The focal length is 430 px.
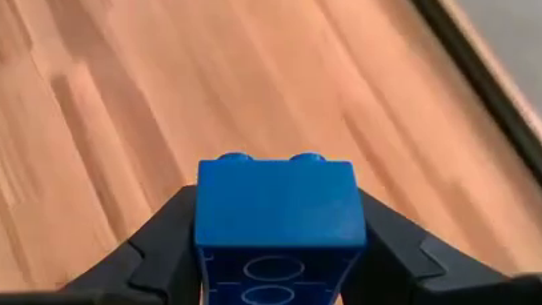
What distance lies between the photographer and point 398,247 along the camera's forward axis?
0.07m

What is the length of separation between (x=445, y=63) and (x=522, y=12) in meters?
1.26

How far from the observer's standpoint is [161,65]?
0.47m

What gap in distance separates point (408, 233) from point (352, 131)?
39.7cm

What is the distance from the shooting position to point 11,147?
43.1 centimetres

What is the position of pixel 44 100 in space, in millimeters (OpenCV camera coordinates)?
(-248, -56, 445)

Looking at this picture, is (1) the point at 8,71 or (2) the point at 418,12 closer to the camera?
(1) the point at 8,71

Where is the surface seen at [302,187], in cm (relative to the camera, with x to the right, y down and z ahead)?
(0.6, 0.7, 8.7)

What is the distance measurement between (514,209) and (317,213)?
454 millimetres

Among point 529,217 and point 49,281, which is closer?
point 49,281

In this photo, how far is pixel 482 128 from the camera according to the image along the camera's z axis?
0.48 meters

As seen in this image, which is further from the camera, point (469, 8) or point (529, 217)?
point (469, 8)

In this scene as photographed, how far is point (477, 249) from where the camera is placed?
0.46 m

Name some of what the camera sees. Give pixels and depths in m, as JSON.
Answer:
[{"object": "blue block", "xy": [278, 236], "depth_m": 0.081}]

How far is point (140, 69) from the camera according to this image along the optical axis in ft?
1.52

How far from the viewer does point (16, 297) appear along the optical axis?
0.04 meters

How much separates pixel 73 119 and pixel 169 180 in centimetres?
12.5

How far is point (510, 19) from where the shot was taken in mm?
1507
